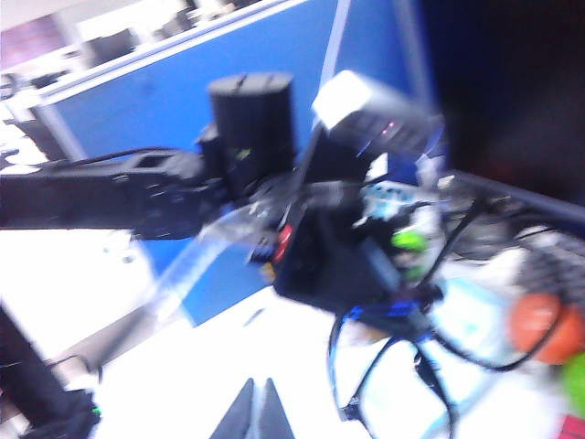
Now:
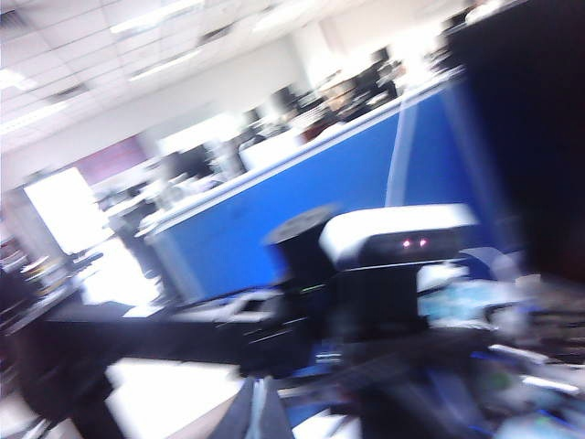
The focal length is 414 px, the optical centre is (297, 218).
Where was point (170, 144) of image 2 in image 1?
[91, 29]
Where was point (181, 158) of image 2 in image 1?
[104, 46]
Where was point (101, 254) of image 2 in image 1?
[17, 151]
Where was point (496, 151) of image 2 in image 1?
[431, 30]
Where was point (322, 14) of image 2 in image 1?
out of view
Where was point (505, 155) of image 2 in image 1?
[440, 35]
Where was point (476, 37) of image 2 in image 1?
out of view
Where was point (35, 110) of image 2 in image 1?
out of view
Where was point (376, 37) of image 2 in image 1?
out of view
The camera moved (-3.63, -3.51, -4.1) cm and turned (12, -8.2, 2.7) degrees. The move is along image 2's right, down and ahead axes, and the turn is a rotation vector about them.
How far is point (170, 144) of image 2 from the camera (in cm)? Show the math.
Match in image 1: (91, 29)
Lens distortion: small
Corrected for the turn = (91, 29) rotated by (-12, 8.2, -2.7) degrees = (165, 141)
Shift in x = 165 - 170 = -5 px, too small to triangulate
Depth ≈ 562.8 cm
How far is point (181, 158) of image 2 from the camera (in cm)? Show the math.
Match in image 1: (104, 46)
Lens distortion: small
Corrected for the turn = (104, 46) rotated by (-12, 8.2, -2.7) degrees = (176, 154)
Shift in x = 176 - 181 = -5 px, too small to triangulate
Depth ≈ 402.2 cm
